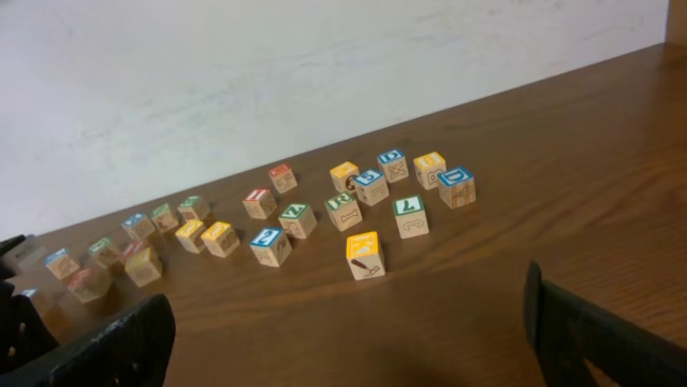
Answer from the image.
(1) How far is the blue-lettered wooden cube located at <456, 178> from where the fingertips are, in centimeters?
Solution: 30.7 centimeters
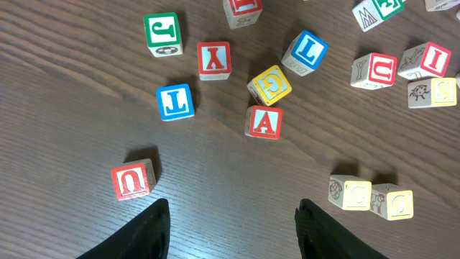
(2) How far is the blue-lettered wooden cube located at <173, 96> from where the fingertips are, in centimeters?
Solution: 14.6 centimeters
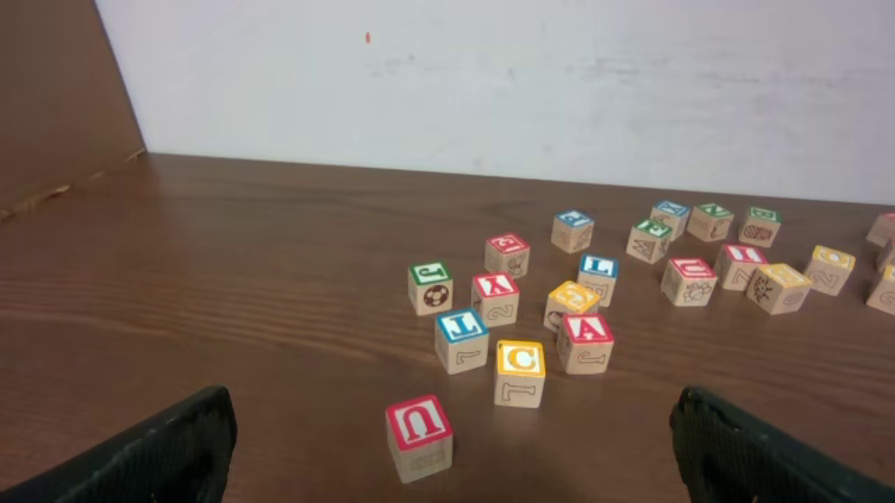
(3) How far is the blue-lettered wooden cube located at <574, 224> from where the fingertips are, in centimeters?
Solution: 37.4 centimeters
